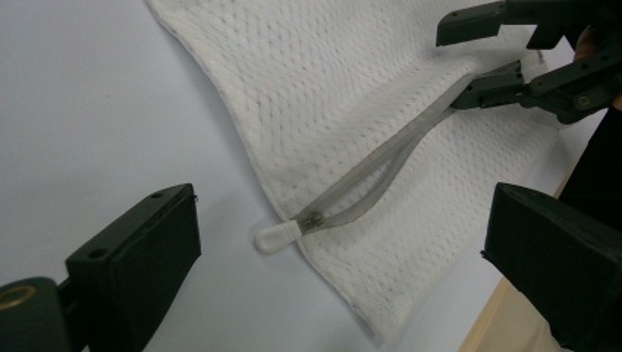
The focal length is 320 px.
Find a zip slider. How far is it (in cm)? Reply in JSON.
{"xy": [279, 235], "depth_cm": 14.4}
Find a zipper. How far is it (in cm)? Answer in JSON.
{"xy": [314, 219], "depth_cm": 15.2}
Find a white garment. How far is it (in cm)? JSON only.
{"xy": [329, 69], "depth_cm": 18.2}
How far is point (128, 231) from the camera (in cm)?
6.6
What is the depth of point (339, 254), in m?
0.158
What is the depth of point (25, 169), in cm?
10.8
